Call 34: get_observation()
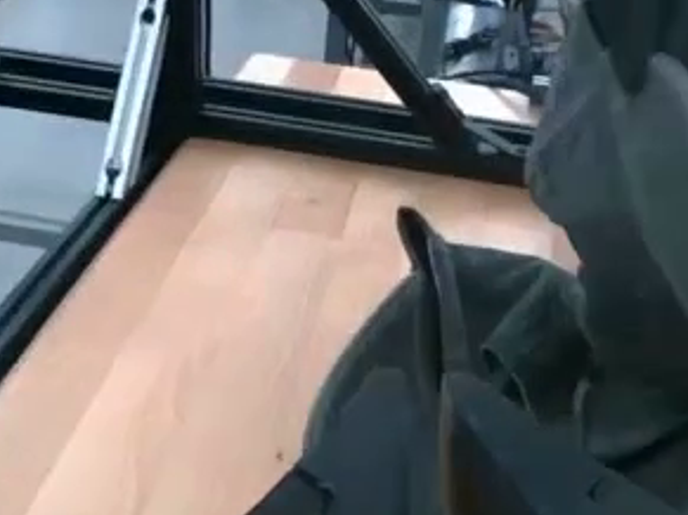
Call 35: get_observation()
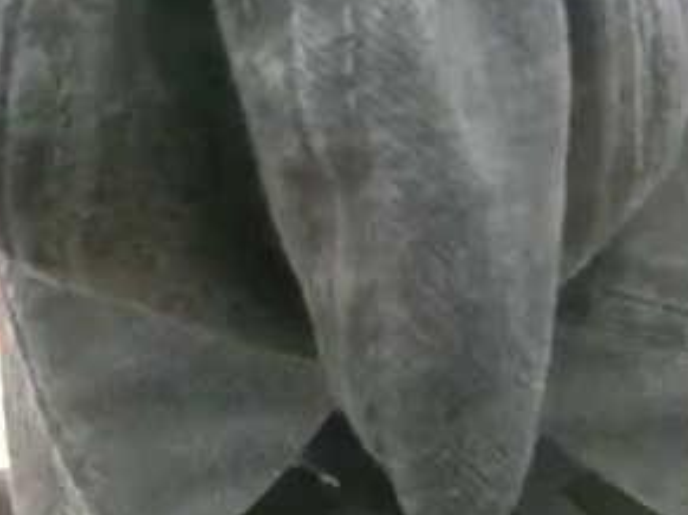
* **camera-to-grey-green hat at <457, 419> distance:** 7.2 centimeters
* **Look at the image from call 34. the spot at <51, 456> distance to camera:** 34.8 centimeters
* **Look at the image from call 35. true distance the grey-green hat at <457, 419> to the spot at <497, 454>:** 0.5 centimeters
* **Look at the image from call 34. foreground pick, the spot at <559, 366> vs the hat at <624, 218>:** the hat at <624, 218>
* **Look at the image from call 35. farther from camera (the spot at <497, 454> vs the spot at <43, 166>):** the spot at <43, 166>
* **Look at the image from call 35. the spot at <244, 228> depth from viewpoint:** 10.1 centimeters
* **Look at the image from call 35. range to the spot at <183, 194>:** 9.8 centimeters
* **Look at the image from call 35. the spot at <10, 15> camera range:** 9.1 centimeters
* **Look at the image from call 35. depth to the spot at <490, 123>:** 7.8 centimeters
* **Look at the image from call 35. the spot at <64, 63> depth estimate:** 9.2 centimeters
